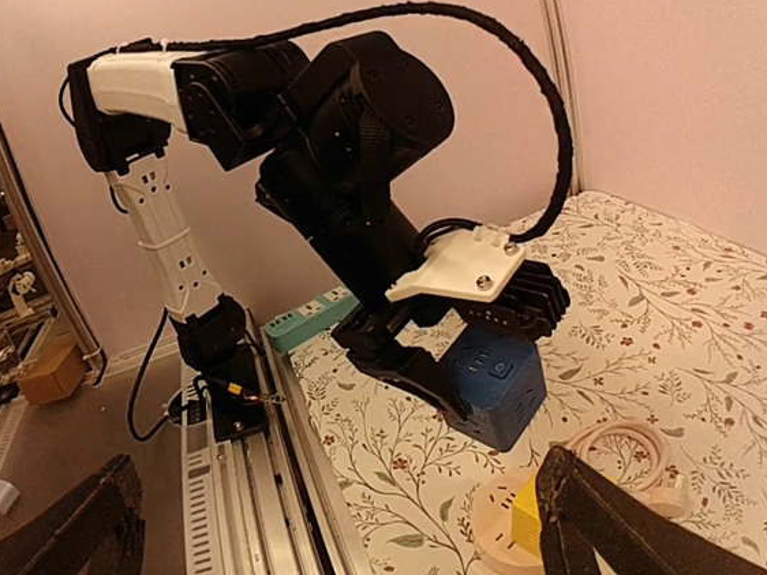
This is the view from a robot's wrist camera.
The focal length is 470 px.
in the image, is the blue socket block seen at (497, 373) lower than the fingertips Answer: No.
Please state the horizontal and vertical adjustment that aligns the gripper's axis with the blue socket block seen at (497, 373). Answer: The gripper should go 10.3 cm right and 10.2 cm down.
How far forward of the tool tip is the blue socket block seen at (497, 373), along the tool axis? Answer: Roughly 15.2 cm.
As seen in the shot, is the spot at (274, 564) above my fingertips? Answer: No.
